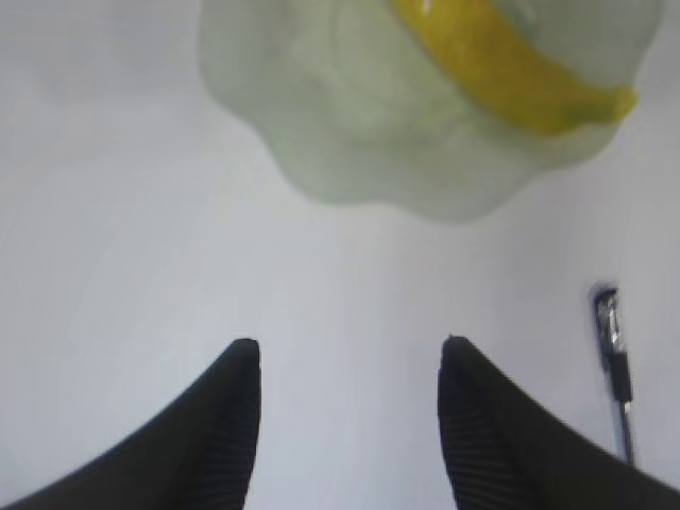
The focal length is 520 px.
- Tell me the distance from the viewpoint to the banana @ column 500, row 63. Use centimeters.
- 25.2cm
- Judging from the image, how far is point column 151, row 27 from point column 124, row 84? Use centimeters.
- 3.5cm
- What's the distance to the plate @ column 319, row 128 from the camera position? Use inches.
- 11.6in
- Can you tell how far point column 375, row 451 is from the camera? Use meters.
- 0.314m
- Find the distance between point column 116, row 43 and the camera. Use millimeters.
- 293mm
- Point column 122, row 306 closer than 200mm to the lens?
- no
